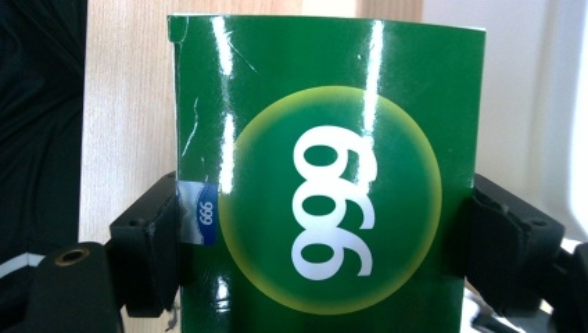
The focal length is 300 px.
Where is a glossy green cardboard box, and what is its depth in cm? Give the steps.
Location: (327, 110)
Edges: (178, 173), (472, 175)
Apparent size = √((472 − 178)² + (175 − 173)²) = 294 px
Physical size ≈ 6.6 cm
Distance from the camera = focal length × physical size ÷ apparent size = 300 × 6.6 ÷ 294 = 6.7 cm
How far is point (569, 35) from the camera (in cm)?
24.1
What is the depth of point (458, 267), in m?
0.07
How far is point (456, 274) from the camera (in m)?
0.07
